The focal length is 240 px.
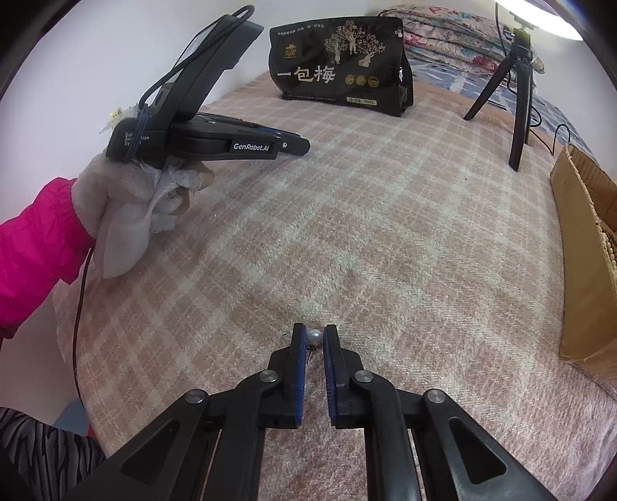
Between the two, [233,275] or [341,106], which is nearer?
[233,275]

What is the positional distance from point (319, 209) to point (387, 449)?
0.165m

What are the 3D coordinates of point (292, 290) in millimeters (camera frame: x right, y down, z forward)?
(-11, 14, 147)

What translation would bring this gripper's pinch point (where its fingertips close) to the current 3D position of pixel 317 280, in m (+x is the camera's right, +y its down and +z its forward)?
(0.004, -0.029, 0.019)

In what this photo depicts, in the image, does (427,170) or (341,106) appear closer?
(427,170)

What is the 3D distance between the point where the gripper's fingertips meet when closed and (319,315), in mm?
12

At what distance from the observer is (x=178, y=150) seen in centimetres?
11.4

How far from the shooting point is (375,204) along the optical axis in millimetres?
174

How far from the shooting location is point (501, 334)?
107 millimetres

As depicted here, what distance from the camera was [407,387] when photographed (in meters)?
0.106

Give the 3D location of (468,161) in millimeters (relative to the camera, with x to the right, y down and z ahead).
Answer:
(171, -115, 195)

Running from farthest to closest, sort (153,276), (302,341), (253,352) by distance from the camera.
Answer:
(153,276), (253,352), (302,341)

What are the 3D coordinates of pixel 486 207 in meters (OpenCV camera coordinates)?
(0.152, -0.052, 0.159)

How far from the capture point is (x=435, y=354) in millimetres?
112

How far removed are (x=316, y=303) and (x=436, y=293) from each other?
0.245 ft

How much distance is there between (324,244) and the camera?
16.1cm

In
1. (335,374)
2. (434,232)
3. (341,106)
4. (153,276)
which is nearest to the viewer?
(335,374)

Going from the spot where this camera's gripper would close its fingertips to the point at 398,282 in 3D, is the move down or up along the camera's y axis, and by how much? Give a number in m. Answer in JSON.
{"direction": "up", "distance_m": 0.028}

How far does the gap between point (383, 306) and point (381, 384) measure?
6.7cm

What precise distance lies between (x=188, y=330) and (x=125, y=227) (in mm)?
97

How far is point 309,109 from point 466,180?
247 millimetres

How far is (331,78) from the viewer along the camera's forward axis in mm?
275

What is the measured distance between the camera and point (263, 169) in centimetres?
22.3

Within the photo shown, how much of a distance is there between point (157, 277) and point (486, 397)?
0.837 ft

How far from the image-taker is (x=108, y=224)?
0.431 ft

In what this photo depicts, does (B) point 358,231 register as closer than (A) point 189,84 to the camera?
No

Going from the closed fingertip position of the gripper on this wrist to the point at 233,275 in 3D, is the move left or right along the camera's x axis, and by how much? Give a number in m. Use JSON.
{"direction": "left", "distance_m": 0.055}
